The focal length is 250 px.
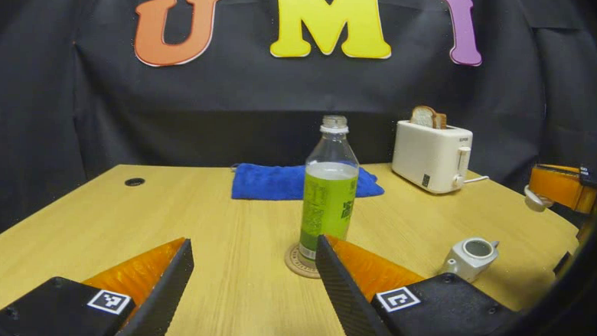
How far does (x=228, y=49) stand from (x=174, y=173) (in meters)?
0.40

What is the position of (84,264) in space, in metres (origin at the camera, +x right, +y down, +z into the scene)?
(-0.261, 0.158, 0.198)

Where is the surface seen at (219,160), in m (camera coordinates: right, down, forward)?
(-0.219, -0.022, 0.646)

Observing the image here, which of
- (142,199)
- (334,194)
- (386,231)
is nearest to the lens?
(334,194)

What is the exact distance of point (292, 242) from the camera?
0.33 metres

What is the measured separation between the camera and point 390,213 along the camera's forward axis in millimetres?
414

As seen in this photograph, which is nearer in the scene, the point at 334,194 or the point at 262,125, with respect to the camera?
the point at 334,194

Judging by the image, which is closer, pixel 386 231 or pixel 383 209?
pixel 386 231

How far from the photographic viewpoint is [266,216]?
15.93 inches

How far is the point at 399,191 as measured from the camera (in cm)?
50.6

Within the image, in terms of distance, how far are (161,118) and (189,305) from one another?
0.57 metres

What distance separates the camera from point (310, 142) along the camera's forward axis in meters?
0.64

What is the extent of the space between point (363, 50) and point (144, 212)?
2.177 feet

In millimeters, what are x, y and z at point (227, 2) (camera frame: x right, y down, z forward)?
(-177, -524, 508)

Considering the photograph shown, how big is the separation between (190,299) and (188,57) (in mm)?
635

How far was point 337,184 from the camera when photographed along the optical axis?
235 mm

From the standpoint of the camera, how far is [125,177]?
49.9 centimetres

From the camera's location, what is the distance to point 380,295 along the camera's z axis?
0.08 meters

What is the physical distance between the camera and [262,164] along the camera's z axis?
25.87 inches

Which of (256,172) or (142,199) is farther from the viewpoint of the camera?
(256,172)

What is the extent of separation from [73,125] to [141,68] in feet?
1.07

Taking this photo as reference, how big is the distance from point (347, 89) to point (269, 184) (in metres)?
0.33

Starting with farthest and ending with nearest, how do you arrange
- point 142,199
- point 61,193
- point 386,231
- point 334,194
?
point 61,193 > point 142,199 > point 386,231 > point 334,194
